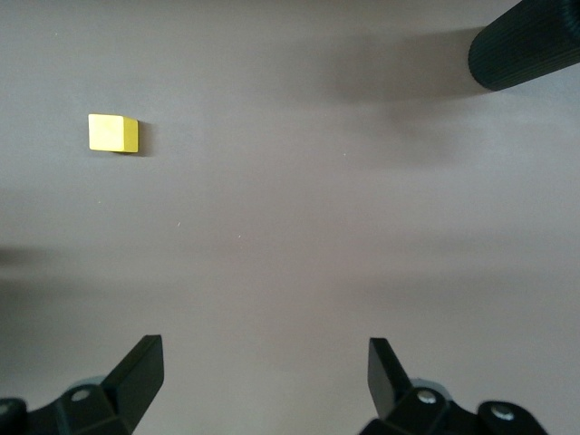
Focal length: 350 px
block pixel:
(113, 134)
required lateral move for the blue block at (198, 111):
not found
